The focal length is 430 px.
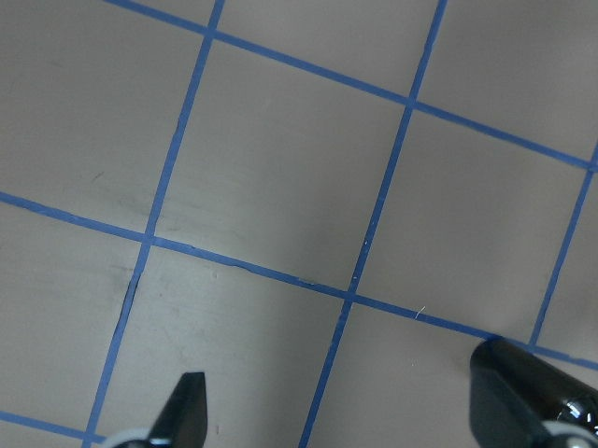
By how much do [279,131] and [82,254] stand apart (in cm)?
25.8

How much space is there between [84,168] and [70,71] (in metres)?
0.105

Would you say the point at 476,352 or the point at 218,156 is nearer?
the point at 218,156

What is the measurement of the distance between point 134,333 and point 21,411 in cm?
15.1

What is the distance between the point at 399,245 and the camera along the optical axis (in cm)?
51.2

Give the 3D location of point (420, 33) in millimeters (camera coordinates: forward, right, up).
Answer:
(499, 136, 220)

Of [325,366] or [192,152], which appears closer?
[192,152]

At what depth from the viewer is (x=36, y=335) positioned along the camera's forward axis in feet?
1.564

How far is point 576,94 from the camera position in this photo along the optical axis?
1.714 feet

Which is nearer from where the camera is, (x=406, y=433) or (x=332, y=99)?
(x=332, y=99)

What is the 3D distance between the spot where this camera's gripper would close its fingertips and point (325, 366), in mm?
370

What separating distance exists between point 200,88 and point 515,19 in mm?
377

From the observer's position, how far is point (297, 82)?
488 mm

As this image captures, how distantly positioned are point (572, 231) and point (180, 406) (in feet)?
1.817

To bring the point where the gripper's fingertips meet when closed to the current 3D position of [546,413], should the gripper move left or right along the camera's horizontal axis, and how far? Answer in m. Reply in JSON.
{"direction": "right", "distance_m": 0.213}

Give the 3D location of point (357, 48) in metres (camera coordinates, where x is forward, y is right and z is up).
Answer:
(0.493, 0.062, 0.200)

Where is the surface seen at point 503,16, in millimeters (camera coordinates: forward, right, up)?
(507, 236, 244)

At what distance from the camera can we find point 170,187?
1.580 ft

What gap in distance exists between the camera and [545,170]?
52.5cm

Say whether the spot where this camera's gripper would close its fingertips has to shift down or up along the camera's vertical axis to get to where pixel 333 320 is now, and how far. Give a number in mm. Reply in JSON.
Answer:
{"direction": "down", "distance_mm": 57}

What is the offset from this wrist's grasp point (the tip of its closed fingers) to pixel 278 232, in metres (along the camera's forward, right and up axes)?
(0.336, -0.040, 0.047)

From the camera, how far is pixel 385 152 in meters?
0.504

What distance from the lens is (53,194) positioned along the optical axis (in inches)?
18.49

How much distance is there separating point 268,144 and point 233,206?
0.082 meters

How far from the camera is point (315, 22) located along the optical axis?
0.487 meters
